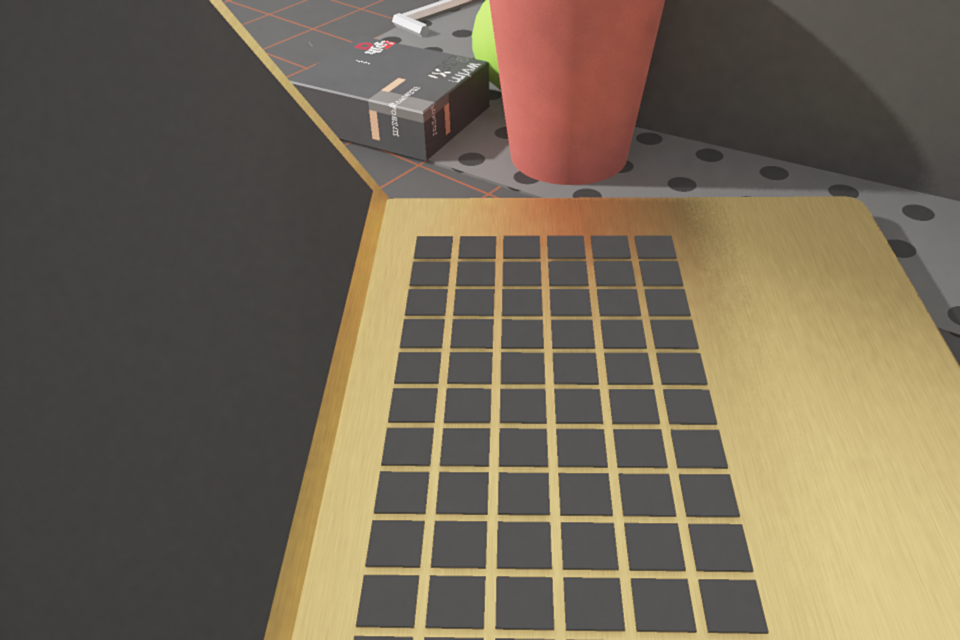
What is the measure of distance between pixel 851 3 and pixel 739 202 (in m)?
0.101

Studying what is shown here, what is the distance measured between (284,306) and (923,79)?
302 mm

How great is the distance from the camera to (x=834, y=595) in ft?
0.778

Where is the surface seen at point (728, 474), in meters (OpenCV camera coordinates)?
(0.078, 0.049, 0.270)

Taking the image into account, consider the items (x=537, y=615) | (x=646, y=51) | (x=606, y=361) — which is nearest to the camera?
(x=537, y=615)

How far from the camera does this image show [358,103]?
17.76 inches

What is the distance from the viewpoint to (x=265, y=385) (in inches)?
10.49

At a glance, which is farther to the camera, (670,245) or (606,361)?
(670,245)

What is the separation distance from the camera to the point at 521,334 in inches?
12.74

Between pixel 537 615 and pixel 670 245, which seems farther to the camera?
pixel 670 245

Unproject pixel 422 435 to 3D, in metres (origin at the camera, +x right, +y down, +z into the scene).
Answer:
(-0.019, 0.039, 0.286)

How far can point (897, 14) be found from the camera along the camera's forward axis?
378mm

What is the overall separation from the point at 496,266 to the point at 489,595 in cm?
15.5

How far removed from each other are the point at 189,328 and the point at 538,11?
211 millimetres

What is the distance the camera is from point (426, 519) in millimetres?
260

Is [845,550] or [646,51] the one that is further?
[646,51]

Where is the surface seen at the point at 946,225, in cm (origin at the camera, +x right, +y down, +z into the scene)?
(21.5, -4.4, 39.5)

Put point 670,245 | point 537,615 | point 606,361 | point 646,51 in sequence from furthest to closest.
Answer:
point 646,51, point 670,245, point 606,361, point 537,615

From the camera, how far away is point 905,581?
0.787 feet

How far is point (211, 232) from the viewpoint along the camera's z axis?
0.276 m

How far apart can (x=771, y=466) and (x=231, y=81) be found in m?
0.239

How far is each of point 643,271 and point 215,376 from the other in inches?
7.13

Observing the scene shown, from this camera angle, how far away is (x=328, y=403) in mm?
292
